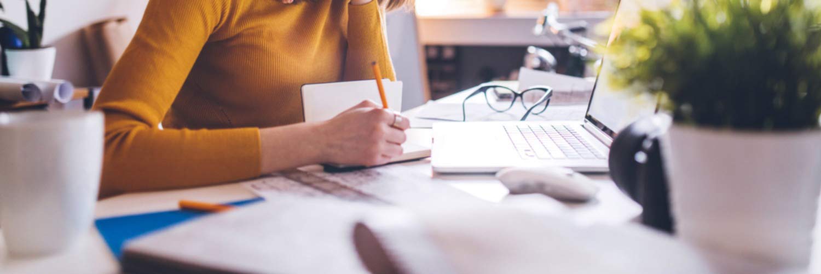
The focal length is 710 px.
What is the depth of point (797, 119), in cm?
56.9
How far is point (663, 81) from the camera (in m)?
0.582
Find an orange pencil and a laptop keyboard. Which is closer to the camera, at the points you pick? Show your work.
Orange pencil: pixel (203, 206), depth ≈ 77.5 cm
Laptop keyboard: pixel (551, 142), depth ≈ 106.5 cm
Depths: 77.5 < 106.5
Closer to the camera: orange pencil
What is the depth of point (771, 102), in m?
0.565
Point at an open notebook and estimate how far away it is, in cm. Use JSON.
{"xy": [349, 97], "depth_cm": 114.8}
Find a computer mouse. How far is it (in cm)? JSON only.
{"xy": [548, 183], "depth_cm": 81.7}
